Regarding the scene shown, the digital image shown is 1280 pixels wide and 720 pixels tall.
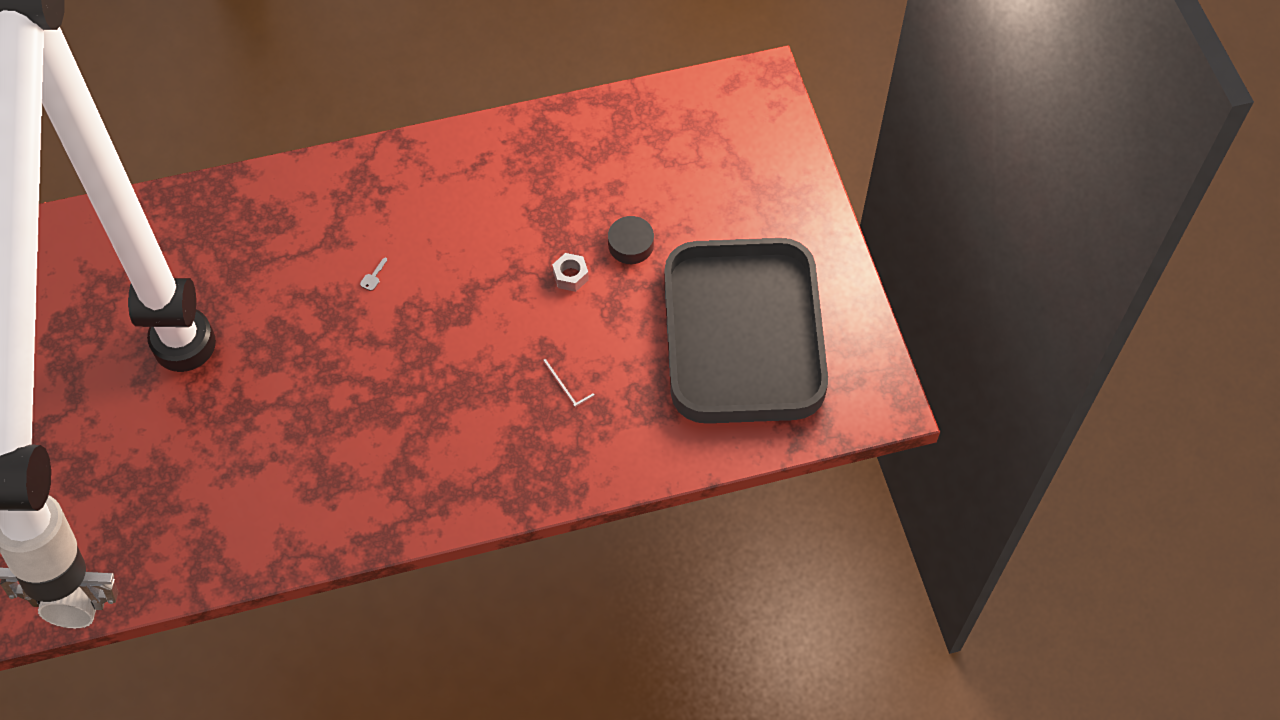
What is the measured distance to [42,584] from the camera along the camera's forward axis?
146.0 cm

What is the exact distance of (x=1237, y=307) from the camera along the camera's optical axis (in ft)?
9.792

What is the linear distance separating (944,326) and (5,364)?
1.347 m

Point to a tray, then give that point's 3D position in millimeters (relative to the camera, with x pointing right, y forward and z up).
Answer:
[744,331], at (124, 1922, 34)

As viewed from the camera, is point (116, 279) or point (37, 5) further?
point (116, 279)

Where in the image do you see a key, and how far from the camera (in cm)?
(372,278), 195.9 cm

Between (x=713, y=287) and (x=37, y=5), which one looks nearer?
(x=37, y=5)

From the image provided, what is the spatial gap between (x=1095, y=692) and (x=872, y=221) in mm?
856

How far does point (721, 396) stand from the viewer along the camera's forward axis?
1.880 m

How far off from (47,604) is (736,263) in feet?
2.887

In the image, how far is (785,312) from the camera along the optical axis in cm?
193.4

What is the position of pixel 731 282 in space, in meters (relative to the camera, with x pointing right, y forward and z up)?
(0.111, 1.954, 0.094)

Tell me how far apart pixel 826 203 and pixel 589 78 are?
1329mm

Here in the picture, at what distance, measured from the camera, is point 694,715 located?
2623 millimetres

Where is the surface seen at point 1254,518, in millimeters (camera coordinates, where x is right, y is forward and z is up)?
(1059, 2784, -273)

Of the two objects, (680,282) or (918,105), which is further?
(918,105)

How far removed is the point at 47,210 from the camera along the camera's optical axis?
2012 mm

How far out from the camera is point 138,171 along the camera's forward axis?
3.140 metres

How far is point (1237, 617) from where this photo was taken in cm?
269.9
